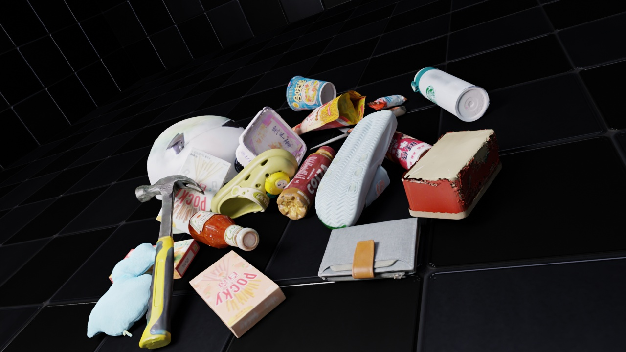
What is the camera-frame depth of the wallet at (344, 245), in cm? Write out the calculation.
Opposite edges: (324, 253), (417, 248)
Real size across the line of sight ≈ 12.6 cm
Size in pixels = √((417 - 324)² + (253 - 248)²) = 93 px
Focal length ≈ 450 px
Depth = focal length · real size / size in pixels = 450 · 12.6 / 93 = 61.0 cm
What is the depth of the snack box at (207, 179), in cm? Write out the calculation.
Opposite edges: (214, 155), (173, 233)
Real size across the line of sight ≈ 17.0 cm
Size in pixels = √((214 - 173)² + (233 - 155)²) = 88 px
Depth = focal length · real size / size in pixels = 450 · 17.0 / 88 = 86.9 cm
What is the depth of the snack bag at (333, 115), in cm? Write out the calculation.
Opposite edges: (297, 134), (365, 96)
Real size across the line of sight ≈ 18.3 cm
Size in pixels = √((365 - 297)² + (134 - 96)²) = 78 px
Depth = focal length · real size / size in pixels = 450 · 18.3 / 78 = 105.6 cm
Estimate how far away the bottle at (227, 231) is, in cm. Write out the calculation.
Opposite edges: (189, 223), (259, 241)
Real size across the line of sight ≈ 12.3 cm
Size in pixels = √((259 - 189)² + (241 - 223)²) = 72 px
Depth = focal length · real size / size in pixels = 450 · 12.3 / 72 = 76.9 cm
